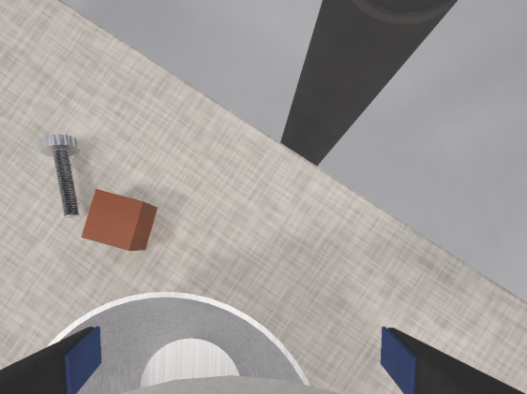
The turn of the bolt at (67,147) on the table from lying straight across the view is 77 deg.
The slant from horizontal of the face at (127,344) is 57 deg.
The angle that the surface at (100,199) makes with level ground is 0 deg.
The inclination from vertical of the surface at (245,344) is 32 deg.
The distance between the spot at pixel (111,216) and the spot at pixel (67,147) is 6 cm.
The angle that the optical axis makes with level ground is 81 deg.
